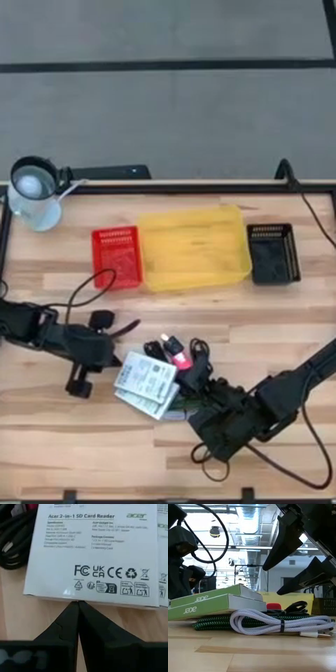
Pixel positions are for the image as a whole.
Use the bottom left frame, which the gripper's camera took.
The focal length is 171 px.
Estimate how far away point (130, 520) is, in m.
0.113
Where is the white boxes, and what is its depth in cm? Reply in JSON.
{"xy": [97, 541], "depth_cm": 11.2}
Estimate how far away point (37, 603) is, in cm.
13.7
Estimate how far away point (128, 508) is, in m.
0.115
